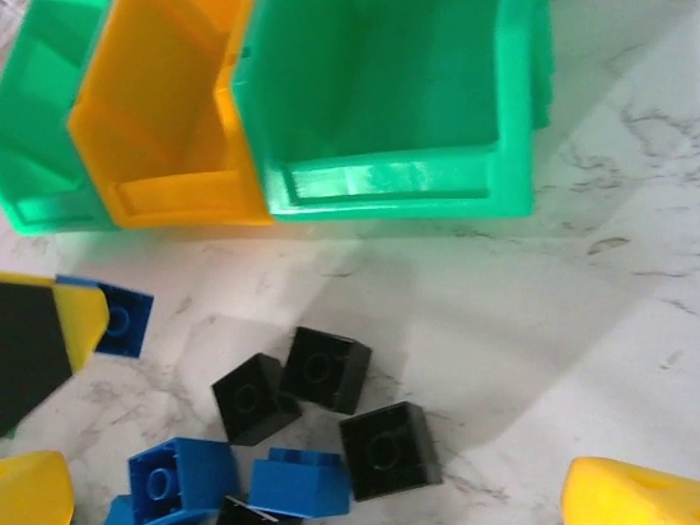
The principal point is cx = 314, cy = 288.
How far and in which direction is the black bricks from the gripper's fingertips? Give it as x, y, z in inches using camera axes x right, y down, z forward. Answer: [1.1, 1.1, 4.0]
